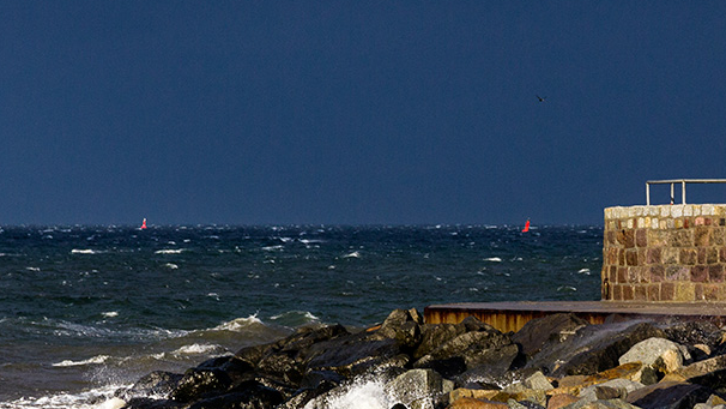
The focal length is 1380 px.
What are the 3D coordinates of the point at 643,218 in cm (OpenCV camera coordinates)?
(432, 23, 2104)

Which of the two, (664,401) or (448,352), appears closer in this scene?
(664,401)

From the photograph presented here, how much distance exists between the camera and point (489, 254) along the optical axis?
7482 centimetres

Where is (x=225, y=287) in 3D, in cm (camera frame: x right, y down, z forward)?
(-463, 281, 4778)

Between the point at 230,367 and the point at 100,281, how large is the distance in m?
32.7

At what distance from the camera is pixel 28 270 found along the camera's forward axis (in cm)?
5711

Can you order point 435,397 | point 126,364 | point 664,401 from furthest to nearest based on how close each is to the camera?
point 126,364
point 435,397
point 664,401

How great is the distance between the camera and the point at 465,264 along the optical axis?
63.1 meters

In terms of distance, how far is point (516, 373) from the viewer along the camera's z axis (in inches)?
635

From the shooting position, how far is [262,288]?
47.0 meters

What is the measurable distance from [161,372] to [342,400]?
4.81 metres

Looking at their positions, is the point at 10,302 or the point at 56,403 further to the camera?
the point at 10,302

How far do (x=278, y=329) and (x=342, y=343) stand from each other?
11325mm

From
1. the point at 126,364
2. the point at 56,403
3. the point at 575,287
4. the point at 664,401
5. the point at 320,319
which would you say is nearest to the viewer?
the point at 664,401

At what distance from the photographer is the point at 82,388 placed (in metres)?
20.7

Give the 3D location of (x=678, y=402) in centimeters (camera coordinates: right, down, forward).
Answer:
(293, 184, 1270)

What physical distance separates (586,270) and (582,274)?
2.96 m

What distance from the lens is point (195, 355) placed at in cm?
2574

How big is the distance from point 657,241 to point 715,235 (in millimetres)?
1173

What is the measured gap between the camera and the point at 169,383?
61.9ft

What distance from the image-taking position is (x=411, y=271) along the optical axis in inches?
2237

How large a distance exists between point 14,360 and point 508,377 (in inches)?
465

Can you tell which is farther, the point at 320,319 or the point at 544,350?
the point at 320,319
